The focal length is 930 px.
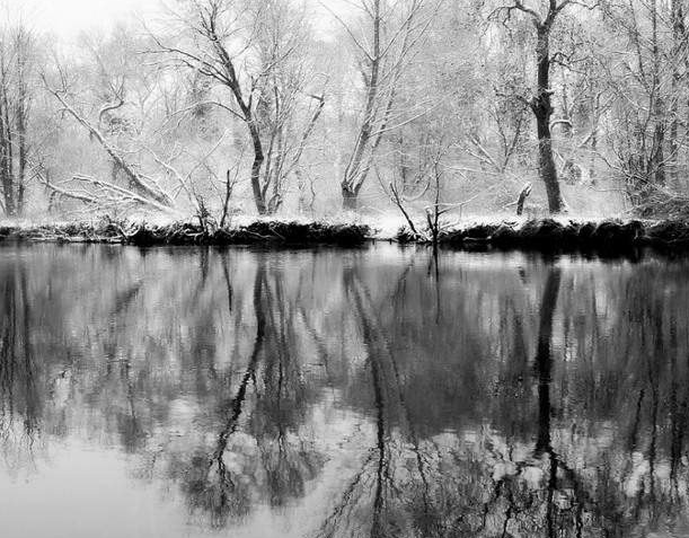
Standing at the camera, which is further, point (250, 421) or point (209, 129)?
point (209, 129)

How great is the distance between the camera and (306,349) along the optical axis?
12.2 meters

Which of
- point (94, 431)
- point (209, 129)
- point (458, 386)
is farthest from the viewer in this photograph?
point (209, 129)

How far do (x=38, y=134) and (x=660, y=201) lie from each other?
1133 inches

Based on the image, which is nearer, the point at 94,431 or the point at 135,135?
the point at 94,431

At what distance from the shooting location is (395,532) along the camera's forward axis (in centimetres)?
596

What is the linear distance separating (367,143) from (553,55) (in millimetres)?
7660

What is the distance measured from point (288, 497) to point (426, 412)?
2.56m

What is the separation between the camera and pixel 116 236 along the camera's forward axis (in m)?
34.6

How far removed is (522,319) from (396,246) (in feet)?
55.9

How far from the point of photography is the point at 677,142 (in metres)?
30.0

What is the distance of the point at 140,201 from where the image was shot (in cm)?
3492

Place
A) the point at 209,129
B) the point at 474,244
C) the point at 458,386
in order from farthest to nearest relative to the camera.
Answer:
the point at 209,129 → the point at 474,244 → the point at 458,386

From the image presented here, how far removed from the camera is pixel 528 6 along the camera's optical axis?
31233 mm

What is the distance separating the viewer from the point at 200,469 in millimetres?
7201

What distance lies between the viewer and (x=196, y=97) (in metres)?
37.5

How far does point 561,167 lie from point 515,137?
2070 millimetres

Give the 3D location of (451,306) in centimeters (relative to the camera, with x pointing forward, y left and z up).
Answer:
(1600, -183, -63)

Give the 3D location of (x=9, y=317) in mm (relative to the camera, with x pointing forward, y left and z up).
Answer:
(14955, 5482, -796)

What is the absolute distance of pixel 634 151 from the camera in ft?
101

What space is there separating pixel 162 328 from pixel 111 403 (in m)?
4.64

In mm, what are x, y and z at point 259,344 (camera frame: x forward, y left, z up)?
(12603, 1154, -1027)

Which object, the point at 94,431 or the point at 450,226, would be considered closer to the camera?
the point at 94,431
